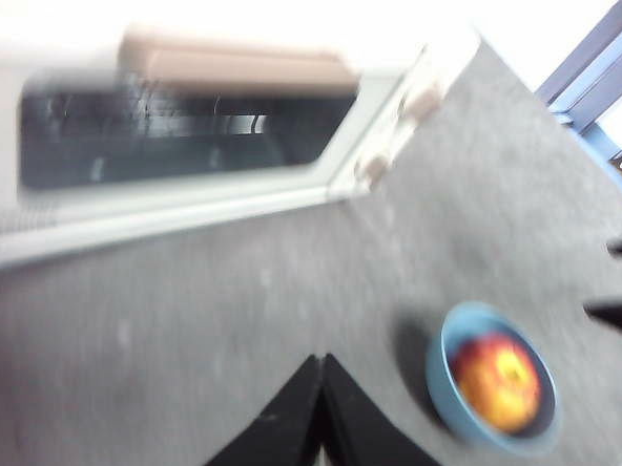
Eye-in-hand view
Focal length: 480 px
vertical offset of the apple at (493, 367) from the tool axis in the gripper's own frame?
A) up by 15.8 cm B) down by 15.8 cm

B) down by 15.8 cm

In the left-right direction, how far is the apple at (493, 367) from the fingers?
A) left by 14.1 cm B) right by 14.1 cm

B) right by 14.1 cm

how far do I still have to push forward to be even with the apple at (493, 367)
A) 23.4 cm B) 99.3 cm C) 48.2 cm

A) 23.4 cm

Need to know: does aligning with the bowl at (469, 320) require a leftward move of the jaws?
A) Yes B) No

B) No

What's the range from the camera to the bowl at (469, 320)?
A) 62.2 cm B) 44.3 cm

B) 44.3 cm

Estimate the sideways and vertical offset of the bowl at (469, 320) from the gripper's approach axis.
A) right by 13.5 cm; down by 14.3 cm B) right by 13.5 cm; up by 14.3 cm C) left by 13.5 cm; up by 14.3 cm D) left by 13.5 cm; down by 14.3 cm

A) right by 13.5 cm; down by 14.3 cm

